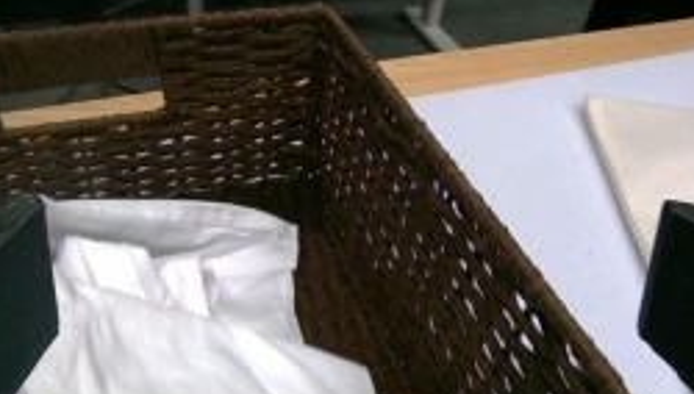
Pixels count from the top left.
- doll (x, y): not in this picture
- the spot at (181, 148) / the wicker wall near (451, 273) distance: 0.168 m
